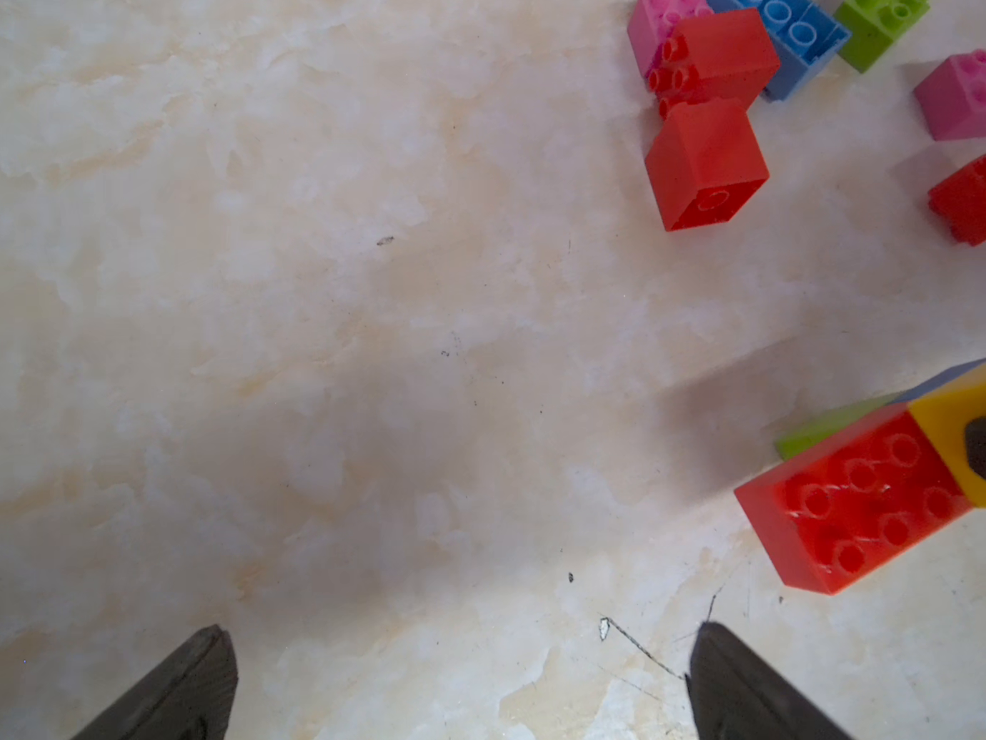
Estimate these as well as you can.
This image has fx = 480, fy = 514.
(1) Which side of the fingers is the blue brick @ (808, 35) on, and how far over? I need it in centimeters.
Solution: 17.4 cm right
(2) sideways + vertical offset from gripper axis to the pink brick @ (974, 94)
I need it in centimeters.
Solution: 24.8 cm right, 10.1 cm up
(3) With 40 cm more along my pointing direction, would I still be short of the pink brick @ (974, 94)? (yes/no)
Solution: No
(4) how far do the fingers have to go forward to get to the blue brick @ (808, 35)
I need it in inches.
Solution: Approximately 8.6 in
